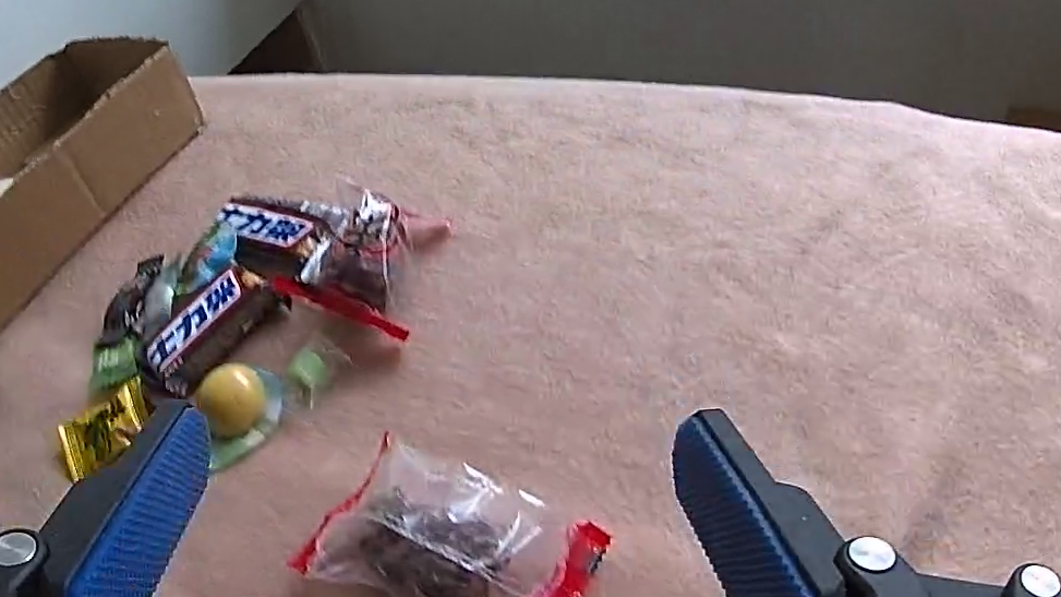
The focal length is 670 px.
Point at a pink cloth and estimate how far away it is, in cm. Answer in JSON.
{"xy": [950, 327], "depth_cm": 20.0}
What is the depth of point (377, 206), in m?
0.272
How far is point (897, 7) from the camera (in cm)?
60.4
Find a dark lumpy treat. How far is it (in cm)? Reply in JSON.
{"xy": [405, 540], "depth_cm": 17.0}
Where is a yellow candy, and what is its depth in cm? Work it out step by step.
Location: (234, 397)
Endpoints: (213, 368), (252, 427)
Size in the image = √((252 − 213)² + (427 − 368)²) = 71 px
True size ≈ 2.7 cm
Distance from the camera = focal length × true size ÷ size in the image = 670 × 2.7 ÷ 71 = 25.5 cm
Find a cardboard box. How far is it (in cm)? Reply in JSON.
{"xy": [95, 116], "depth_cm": 34.5}
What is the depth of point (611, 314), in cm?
24.9
